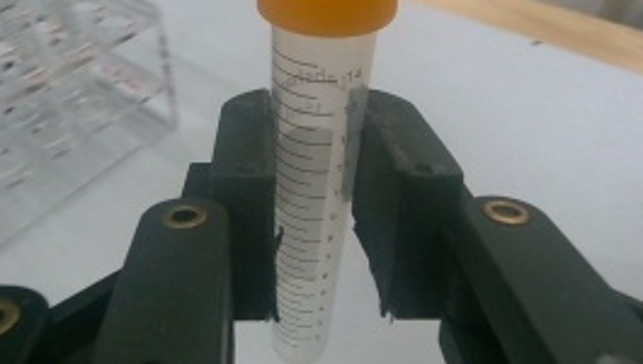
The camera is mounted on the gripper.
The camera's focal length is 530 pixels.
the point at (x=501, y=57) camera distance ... 34.9 cm
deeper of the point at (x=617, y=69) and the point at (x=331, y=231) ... the point at (x=617, y=69)
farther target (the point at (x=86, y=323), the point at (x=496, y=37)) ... the point at (x=496, y=37)
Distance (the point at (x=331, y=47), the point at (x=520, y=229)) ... 3.4 cm
